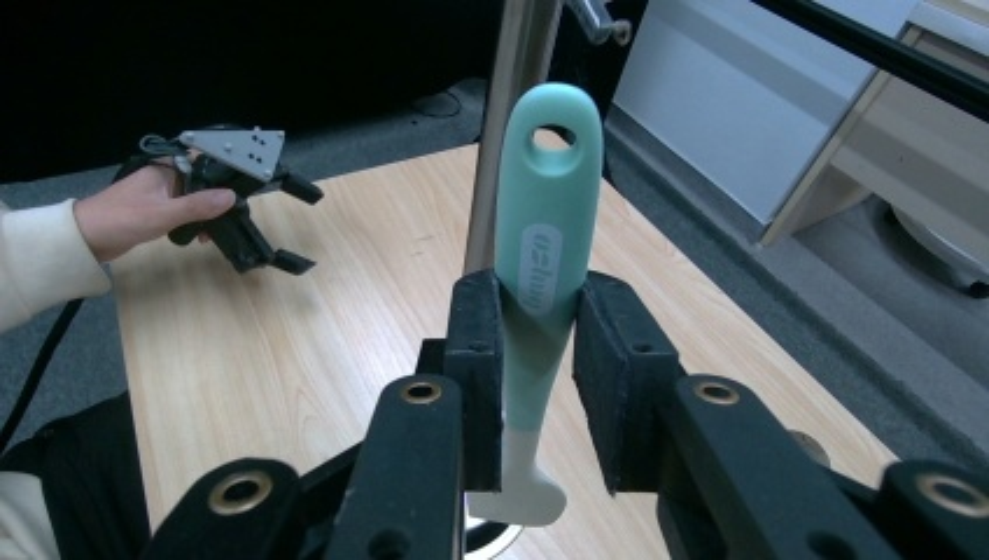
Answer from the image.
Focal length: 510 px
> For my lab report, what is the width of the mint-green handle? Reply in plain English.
I'd put it at 0.7 inches.
